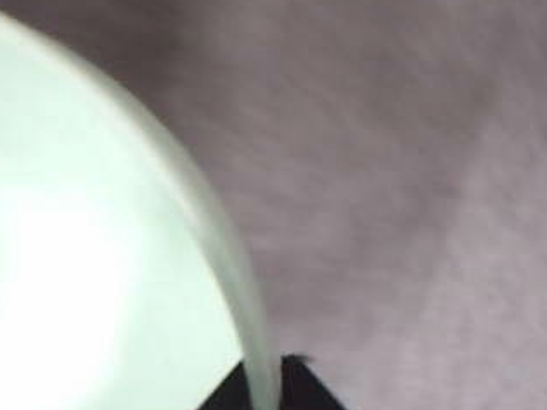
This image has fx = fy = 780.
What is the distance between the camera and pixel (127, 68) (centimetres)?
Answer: ~19.4 cm
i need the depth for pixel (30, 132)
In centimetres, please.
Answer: ~14.3 cm
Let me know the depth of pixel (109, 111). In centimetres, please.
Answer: ~10.7 cm
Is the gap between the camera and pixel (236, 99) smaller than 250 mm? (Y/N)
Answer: Y
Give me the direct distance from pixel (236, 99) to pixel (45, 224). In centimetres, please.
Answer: ~5.8 cm
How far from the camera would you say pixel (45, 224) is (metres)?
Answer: ~0.155 m
